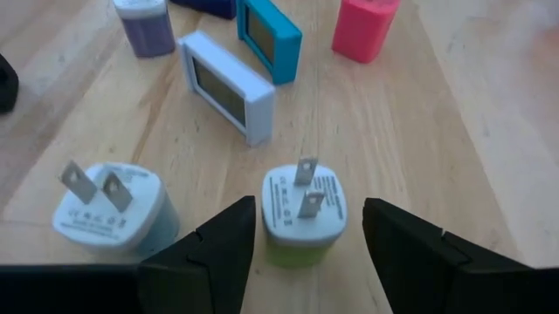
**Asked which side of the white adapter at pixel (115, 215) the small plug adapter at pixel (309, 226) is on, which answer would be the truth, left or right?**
right

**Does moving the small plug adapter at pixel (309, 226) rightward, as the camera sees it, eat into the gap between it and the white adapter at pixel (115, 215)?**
no

